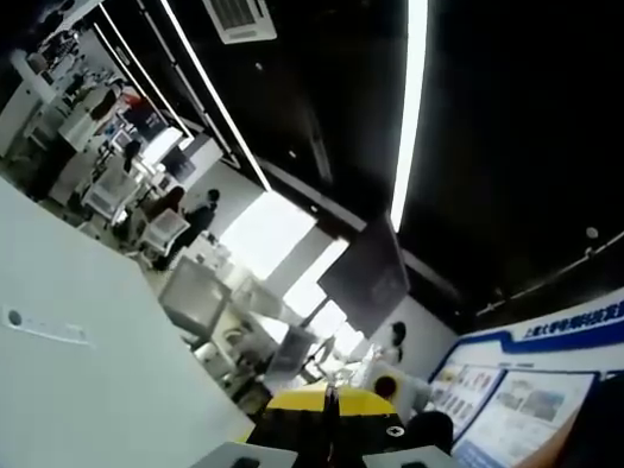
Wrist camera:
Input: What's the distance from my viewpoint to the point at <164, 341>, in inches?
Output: 27.8 in, roughly.
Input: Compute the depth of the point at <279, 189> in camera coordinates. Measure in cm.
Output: 573.4 cm.
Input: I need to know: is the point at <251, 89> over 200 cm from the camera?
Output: yes
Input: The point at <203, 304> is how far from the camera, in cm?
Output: Depth: 139.2 cm.
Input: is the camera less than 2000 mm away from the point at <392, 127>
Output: no
